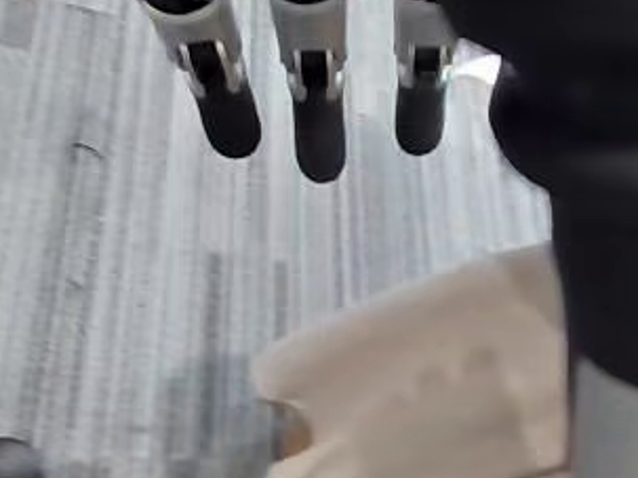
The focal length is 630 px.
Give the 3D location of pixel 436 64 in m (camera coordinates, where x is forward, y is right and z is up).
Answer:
(0.154, 0.029, 0.043)

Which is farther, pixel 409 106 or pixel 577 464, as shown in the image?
pixel 409 106

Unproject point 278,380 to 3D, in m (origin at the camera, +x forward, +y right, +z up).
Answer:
(0.518, -0.030, -0.114)

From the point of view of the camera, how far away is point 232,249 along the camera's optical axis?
690 millimetres

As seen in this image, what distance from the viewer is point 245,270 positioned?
68.5cm

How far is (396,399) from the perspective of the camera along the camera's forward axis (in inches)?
14.42

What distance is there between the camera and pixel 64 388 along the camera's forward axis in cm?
57.9

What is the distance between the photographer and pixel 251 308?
26.40 inches

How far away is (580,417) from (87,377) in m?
0.59

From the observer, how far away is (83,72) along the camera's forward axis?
2.340 feet

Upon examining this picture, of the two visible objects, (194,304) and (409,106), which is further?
(194,304)

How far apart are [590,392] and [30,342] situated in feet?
1.97

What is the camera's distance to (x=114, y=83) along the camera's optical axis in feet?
2.37

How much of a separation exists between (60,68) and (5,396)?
35.0 centimetres

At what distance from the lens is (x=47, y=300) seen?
604 millimetres

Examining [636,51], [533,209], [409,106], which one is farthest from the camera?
[533,209]

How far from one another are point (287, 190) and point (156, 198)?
0.15m

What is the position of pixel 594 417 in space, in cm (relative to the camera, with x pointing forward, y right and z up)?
(6.1, 2.8, -1.8)

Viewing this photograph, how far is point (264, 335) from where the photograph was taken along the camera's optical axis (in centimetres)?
66.1

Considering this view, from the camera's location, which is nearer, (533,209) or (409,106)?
(409,106)

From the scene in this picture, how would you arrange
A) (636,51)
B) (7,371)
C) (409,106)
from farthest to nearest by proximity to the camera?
(7,371) → (409,106) → (636,51)

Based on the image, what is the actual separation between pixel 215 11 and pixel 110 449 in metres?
0.53

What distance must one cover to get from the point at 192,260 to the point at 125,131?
6.33 inches
